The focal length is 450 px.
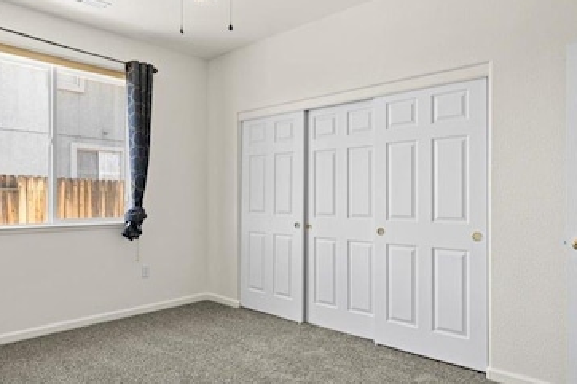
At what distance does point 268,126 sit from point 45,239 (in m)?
2.39

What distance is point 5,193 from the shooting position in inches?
140

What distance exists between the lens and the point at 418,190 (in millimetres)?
3560

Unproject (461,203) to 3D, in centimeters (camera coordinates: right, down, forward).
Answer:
(122, 8, 337)

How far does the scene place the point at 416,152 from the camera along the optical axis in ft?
11.7

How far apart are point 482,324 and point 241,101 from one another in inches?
122

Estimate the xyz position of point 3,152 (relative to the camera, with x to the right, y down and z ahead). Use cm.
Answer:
(-238, -33, 355)

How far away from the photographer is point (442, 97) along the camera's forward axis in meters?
3.46

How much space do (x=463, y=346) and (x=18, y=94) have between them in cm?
405

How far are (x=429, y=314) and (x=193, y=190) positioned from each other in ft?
9.20

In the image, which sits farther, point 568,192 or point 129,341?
point 129,341

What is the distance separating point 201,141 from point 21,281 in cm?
240

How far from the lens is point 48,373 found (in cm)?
291

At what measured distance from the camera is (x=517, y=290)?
3.06 meters

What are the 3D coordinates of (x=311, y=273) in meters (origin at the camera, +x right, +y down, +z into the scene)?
(0.20, 0.78, 4.37)

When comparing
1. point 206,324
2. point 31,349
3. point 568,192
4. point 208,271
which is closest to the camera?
point 568,192

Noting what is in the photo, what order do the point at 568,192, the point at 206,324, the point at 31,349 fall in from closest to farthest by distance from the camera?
the point at 568,192 < the point at 31,349 < the point at 206,324

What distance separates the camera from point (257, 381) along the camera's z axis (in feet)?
9.64

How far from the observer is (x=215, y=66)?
5129mm

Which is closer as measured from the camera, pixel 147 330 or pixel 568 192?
pixel 568 192

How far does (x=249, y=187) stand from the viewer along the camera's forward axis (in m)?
4.87

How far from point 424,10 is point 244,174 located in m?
2.38

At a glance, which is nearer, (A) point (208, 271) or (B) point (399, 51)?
(B) point (399, 51)
